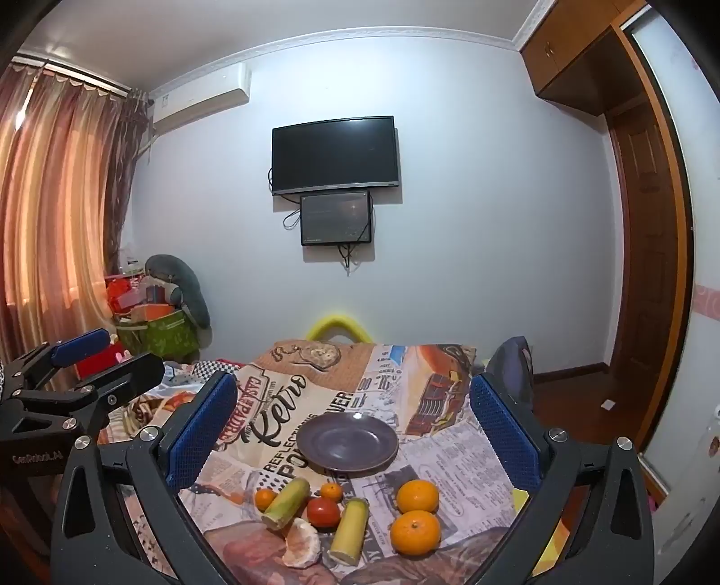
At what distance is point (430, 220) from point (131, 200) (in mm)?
2310

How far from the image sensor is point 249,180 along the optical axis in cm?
155.3

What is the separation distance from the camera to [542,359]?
1.55 meters

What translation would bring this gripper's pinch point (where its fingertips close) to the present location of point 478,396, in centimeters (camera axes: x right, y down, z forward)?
(5.4, 0.6, -2.2)

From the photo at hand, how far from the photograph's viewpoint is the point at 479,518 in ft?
0.90

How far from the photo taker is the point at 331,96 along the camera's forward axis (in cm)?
140.2

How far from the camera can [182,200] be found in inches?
63.77

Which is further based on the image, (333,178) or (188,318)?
(188,318)

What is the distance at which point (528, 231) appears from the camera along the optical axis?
142.2cm

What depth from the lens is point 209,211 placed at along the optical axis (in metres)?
1.61

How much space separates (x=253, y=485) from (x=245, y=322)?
57.38 inches

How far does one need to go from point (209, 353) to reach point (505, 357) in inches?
76.66

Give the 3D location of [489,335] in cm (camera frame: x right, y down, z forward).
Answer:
(84.8, 23.4, 156.3)

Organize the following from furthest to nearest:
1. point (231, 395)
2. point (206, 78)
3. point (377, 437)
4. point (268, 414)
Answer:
point (206, 78)
point (268, 414)
point (377, 437)
point (231, 395)

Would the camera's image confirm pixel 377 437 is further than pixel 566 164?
No

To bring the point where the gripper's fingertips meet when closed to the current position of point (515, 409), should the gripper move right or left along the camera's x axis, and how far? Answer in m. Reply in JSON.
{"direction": "right", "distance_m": 0.059}

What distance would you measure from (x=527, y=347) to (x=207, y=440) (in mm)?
1698

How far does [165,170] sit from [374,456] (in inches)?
87.89

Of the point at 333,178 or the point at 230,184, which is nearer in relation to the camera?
the point at 333,178

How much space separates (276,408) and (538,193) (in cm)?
179.9

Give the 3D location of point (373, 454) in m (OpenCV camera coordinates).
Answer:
(0.039, 0.285, 0.450)

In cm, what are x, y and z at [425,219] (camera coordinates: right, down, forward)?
(41.5, -44.2, 148.7)

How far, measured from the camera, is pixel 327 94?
1402mm

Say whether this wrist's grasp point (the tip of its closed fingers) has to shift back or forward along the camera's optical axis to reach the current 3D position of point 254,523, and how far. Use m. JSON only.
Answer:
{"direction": "forward", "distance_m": 0.148}

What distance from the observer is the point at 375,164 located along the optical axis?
4.589 ft

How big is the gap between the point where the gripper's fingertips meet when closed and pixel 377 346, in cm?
79.7

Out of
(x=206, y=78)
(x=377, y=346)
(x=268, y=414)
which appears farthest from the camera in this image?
(x=206, y=78)
